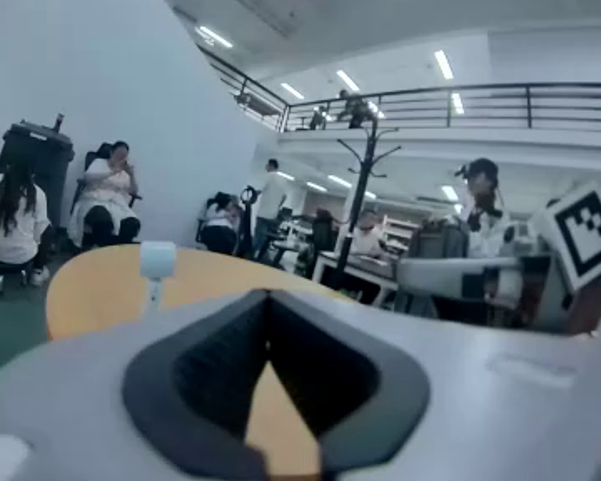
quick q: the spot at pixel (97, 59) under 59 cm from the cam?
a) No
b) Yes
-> a) No
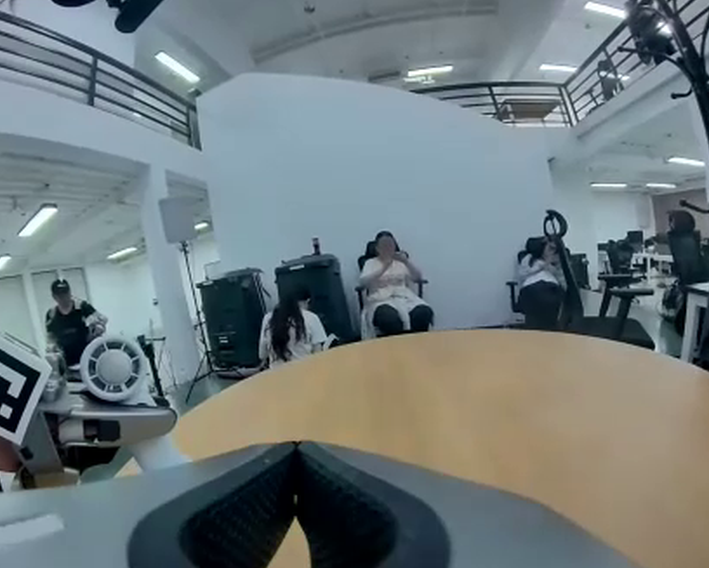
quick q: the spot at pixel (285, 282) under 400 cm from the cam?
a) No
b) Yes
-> b) Yes
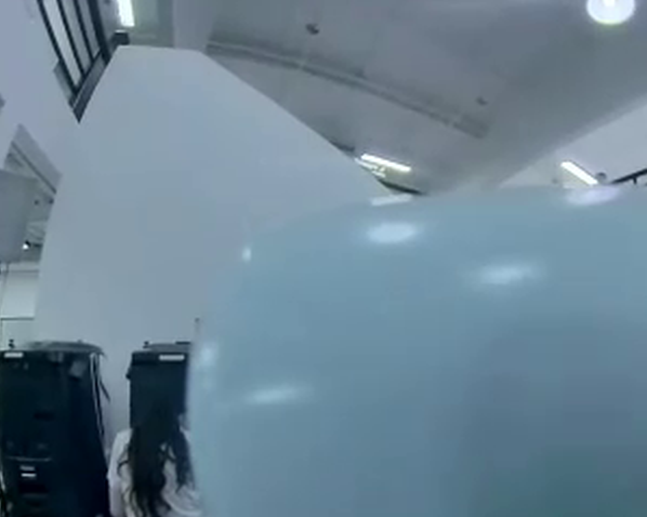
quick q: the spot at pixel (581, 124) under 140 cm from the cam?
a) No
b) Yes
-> a) No
